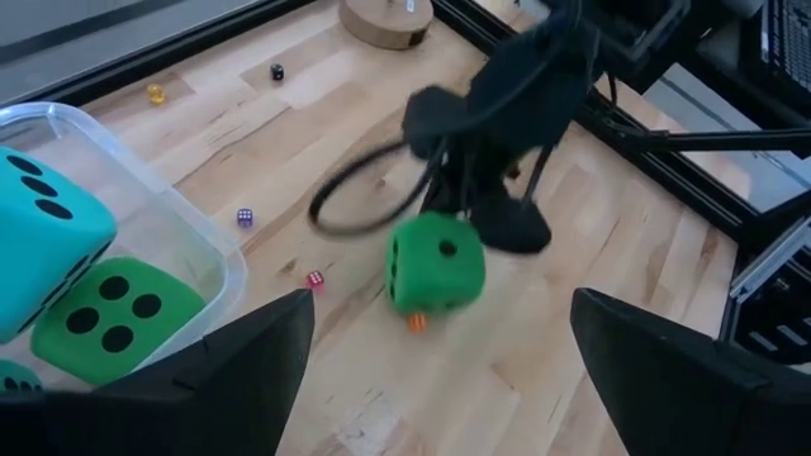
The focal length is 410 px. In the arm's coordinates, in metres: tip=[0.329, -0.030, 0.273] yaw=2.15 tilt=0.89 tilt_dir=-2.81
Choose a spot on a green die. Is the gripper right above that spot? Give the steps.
Green die: pixel (128, 304)
Spot straight below the gripper: (326, 410)
Gap right in the picture ≈ -0.144 m
Gap up in the picture ≈ 0.052 m
Picture right, in the arm's axes = (cos(yaw), sin(yaw)) = (cos(2.15), sin(2.15)) = (-0.547, 0.837)
Picture up, in the arm's axes = (-sin(yaw), cos(yaw)) = (-0.837, -0.547)
Move = gap right × picture right + gap up × picture up = -0.144 × (-0.547, 0.837) + 0.052 × (-0.837, -0.547) = (0.035, -0.149) m
Target = tip + move = (0.329, -0.030) + (0.035, -0.149) = (0.364, -0.179) m
Distance to move = √(0.035² + (-0.149)²) = 0.153 m
Lined up (within 0.02 m)? 0.153 ≥ 0.02, so no
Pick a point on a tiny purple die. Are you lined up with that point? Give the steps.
Tiny purple die: pixel (243, 214)
Spot straight below the gripper: (326, 410)
Gap right in the picture ≈ -0.098 m
Gap up in the picture ≈ 0.174 m
Picture right, in the arm's axes = (cos(yaw), sin(yaw)) = (cos(2.15), sin(2.15)) = (-0.547, 0.837)
Picture up, in the arm's axes = (-sin(yaw), cos(yaw)) = (-0.837, -0.547)
Move = gap right × picture right + gap up × picture up = -0.098 × (-0.547, 0.837) + 0.174 × (-0.837, -0.547) = (-0.092, -0.177) m
Target = tip + move = (0.329, -0.030) + (-0.092, -0.177) = (0.237, -0.207) m
Distance to move = √((-0.092)² + (-0.177)²) = 0.199 m
Lined up (within 0.02 m)? 0.199 ≥ 0.02, so no
